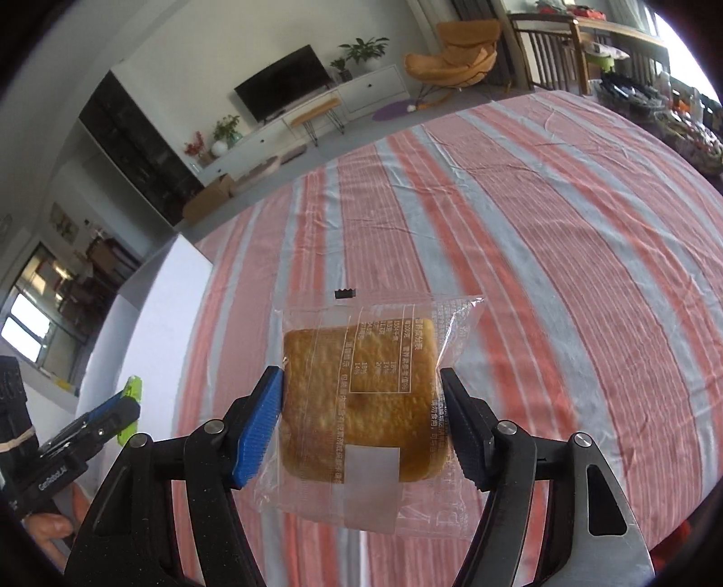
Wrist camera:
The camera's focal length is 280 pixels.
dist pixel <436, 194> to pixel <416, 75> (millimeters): 1750
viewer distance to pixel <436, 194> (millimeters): 327
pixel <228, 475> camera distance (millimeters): 61
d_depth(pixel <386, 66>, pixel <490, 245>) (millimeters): 1633
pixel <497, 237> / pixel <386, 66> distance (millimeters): 2634
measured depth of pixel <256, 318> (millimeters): 341
